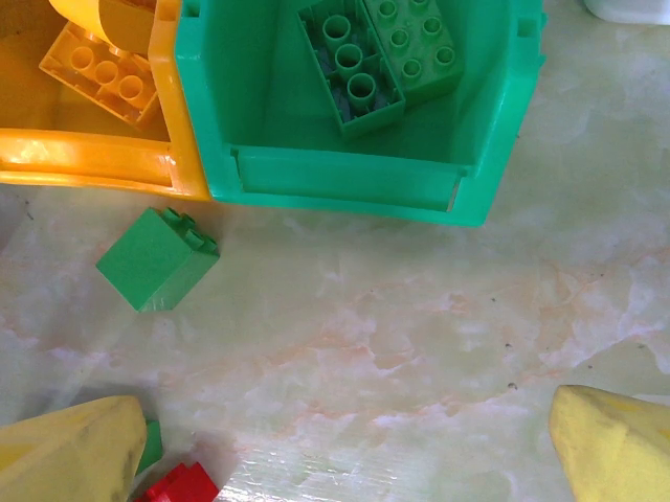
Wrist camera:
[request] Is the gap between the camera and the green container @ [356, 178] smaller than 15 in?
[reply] Yes.
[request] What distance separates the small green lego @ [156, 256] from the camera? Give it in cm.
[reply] Approximately 18.5 cm.
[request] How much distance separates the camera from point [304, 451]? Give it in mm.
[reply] Approximately 201 mm.
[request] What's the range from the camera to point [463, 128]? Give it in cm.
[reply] The depth is 18.0 cm.
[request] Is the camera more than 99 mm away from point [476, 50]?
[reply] Yes.
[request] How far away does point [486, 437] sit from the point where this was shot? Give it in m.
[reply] 0.193 m or so.
